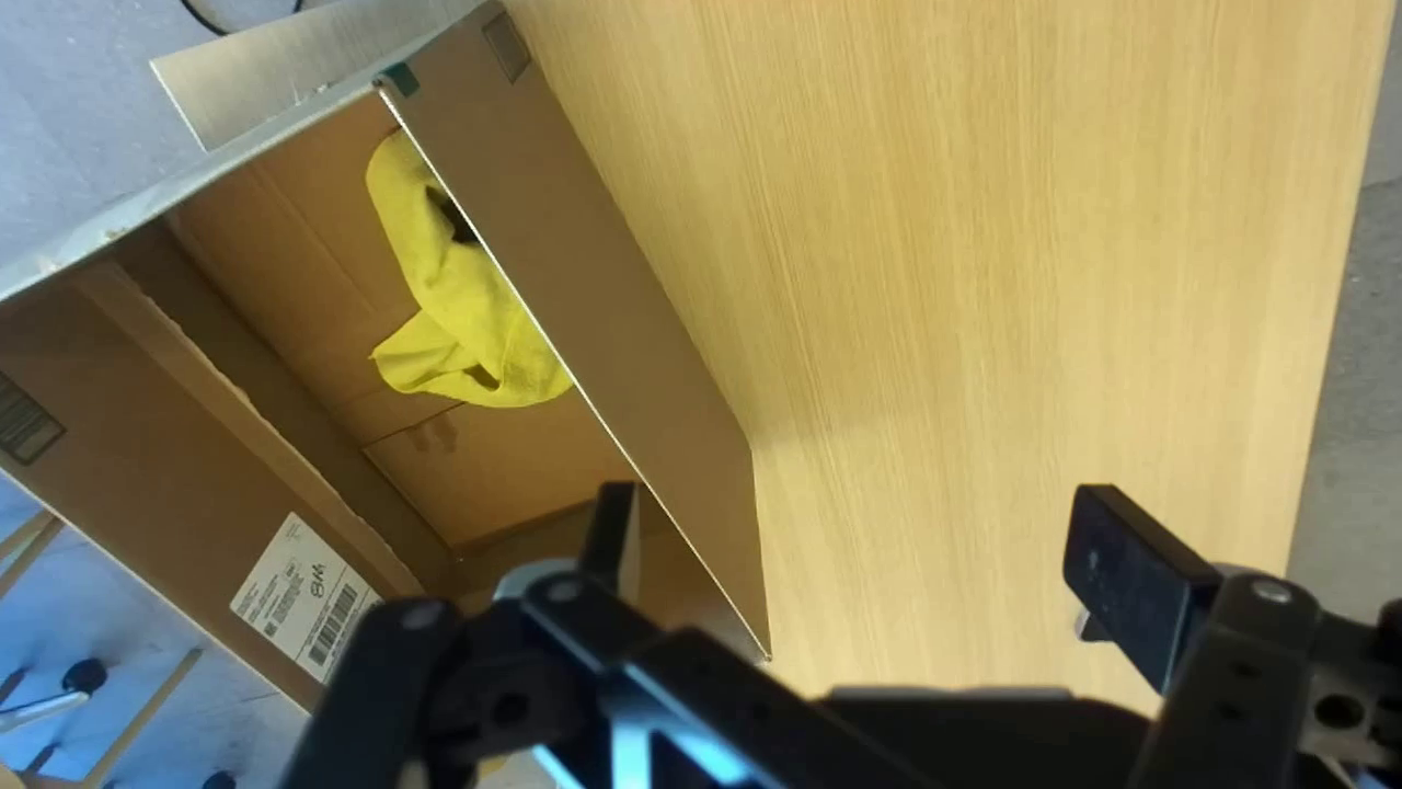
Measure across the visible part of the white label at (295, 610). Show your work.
Physical size: about 9.5 cm
Opposite edges: (270, 641), (340, 557)
Size in pixels = sqrt((340 - 270)^2 + (641 - 557)^2) = 109 px
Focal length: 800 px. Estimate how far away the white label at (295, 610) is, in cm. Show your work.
Distance = focal length * physical size / size in pixels = 800 * 9.5 / 109 = 69.7 cm
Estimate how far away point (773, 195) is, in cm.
67.5
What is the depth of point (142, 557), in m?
0.55
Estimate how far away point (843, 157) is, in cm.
65.4
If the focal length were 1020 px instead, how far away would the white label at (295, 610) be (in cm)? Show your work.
Distance = focal length * physical size / size in pixels = 1020 * 9.5 / 109 = 88.9 cm
